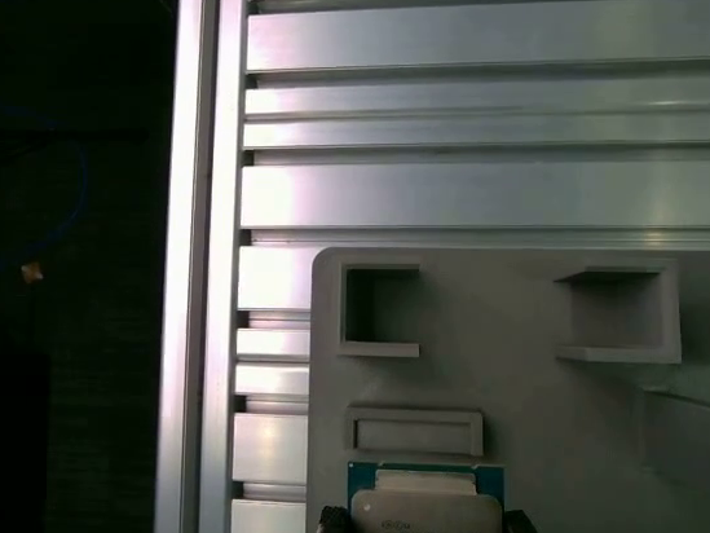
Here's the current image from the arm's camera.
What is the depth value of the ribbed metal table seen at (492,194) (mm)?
242

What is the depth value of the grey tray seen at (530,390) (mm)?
224

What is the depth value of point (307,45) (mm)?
257

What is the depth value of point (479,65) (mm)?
249

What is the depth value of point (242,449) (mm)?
237

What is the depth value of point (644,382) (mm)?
222

